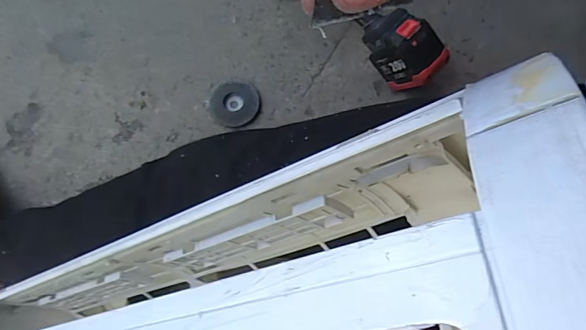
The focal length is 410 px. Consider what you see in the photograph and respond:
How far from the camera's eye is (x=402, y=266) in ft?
0.523

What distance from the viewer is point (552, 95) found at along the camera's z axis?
0.523ft

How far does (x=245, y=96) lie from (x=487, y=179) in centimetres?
66.2

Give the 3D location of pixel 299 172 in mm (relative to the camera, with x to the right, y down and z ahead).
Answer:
(5, 5, 267)

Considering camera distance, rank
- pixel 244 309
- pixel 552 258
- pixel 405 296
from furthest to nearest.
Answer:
1. pixel 244 309
2. pixel 405 296
3. pixel 552 258

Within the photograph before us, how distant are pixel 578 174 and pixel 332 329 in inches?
4.19

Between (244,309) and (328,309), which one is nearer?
(328,309)

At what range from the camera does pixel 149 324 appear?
0.800 ft

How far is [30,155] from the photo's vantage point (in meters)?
0.764

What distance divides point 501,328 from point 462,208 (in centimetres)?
21.1

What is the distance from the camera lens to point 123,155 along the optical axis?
2.512 ft

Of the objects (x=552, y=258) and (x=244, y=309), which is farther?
(x=244, y=309)

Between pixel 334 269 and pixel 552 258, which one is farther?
pixel 334 269

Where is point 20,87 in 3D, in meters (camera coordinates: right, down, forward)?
(-0.523, -0.148, 0.784)

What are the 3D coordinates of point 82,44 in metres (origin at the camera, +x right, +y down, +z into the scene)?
(-0.421, -0.242, 0.817)

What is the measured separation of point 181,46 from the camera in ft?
2.658

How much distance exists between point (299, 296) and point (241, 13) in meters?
0.755

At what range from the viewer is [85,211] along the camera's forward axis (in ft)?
1.814

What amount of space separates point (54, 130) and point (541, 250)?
0.843 metres

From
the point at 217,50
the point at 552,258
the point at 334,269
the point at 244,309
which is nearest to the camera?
the point at 552,258

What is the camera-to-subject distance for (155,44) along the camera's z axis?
810 mm

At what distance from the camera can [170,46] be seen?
810 millimetres

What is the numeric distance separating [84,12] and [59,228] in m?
0.494
